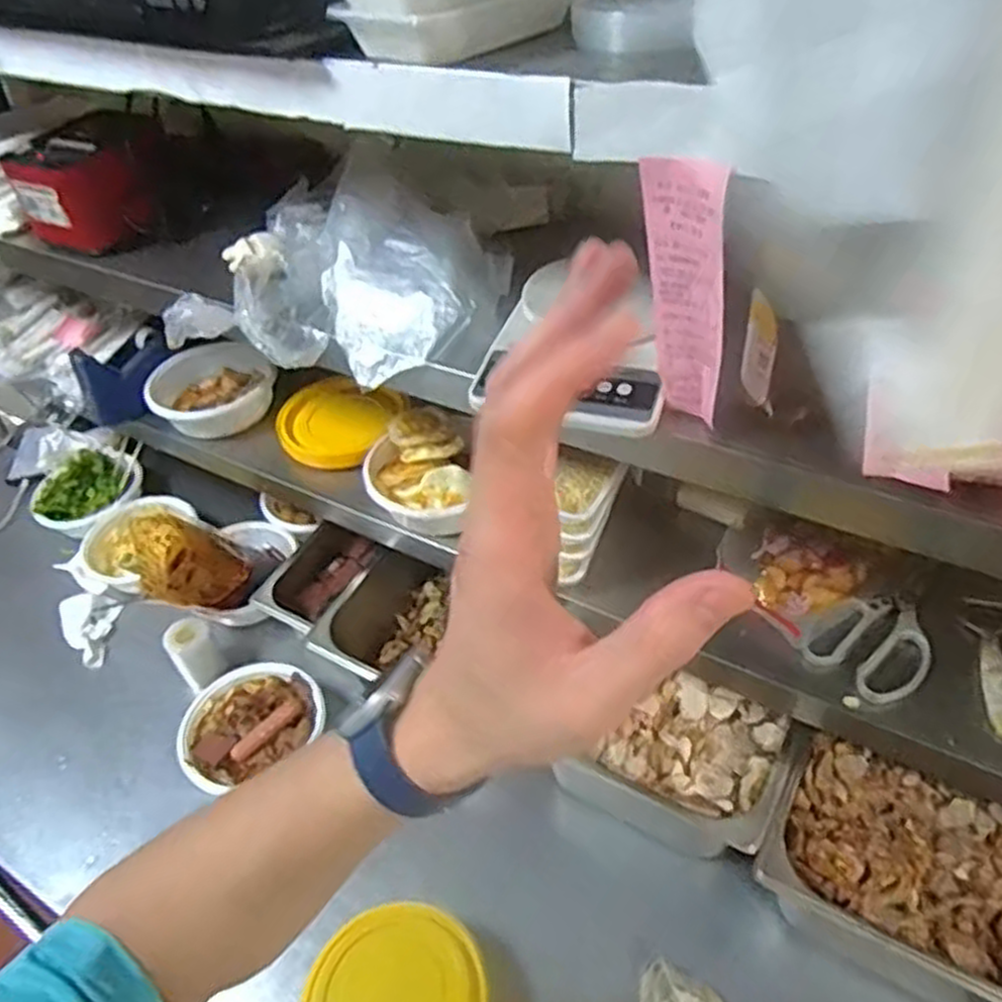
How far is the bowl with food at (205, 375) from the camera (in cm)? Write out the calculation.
Endpoints: (143, 390), (273, 390)
Real size ≈ 18.2 cm
Apparent size = 273 - 143 = 130 px
Focal length ≈ 790 px
Depth = focal length · real size / apparent size = 790 · 18.2 / 130 = 110.6 cm
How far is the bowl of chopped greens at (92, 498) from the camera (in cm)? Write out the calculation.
Endpoints: (39, 525), (135, 455)
Real size ≈ 19.7 cm
Apparent size = √((135 - 39)² + (525 - 455)²) = 119 px
Depth = focal length · real size / apparent size = 790 · 19.7 / 119 = 130.8 cm
